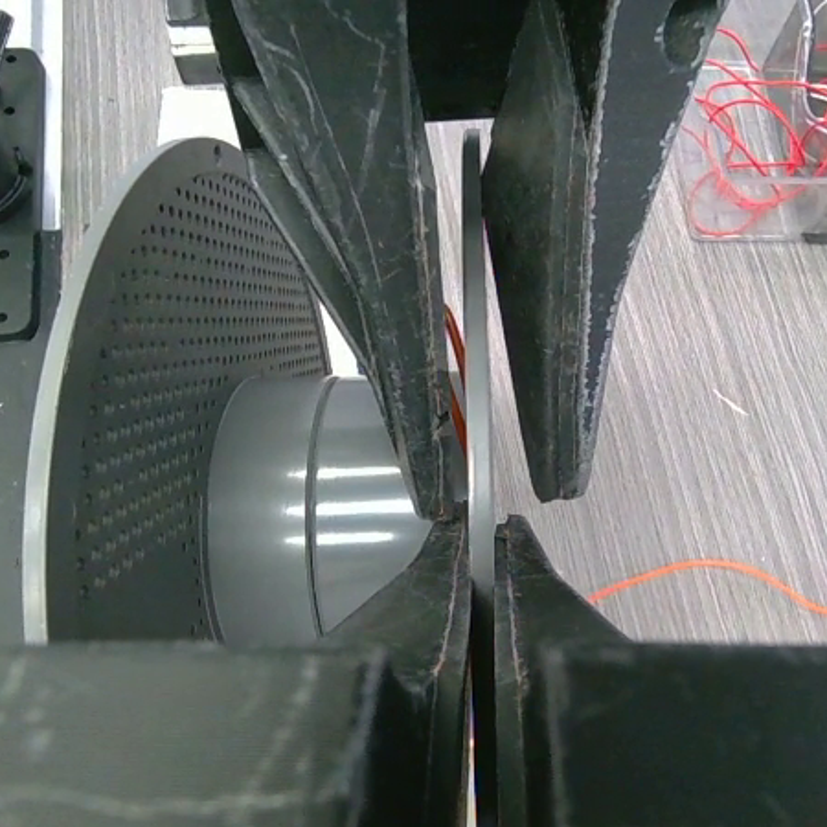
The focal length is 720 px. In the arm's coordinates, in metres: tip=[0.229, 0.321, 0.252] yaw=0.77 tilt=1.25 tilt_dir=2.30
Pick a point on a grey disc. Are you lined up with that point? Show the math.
Grey disc: at (188, 298)
Going straight down, the gripper lands at: (485, 527)
Gap right in the image: about -0.066 m
Gap up in the image: about 0.047 m
Image right, in the arm's axes = (cos(yaw), sin(yaw)) = (cos(0.77), sin(0.77)) = (0.718, 0.696)
Image up, in the arm's axes = (-sin(yaw), cos(yaw)) = (-0.696, 0.718)
Move = gap right * image right + gap up * image up = -0.066 * (0.718, 0.696) + 0.047 * (-0.696, 0.718) = (-0.080, -0.012) m
Target = tip + move = (0.229, 0.321) + (-0.080, -0.012) = (0.149, 0.309) m
Length of the move = sqrt((-0.080)^2 + (-0.012)^2) = 0.081 m
Lined up (within 0.02 m)? 0.081 >= 0.02, so no
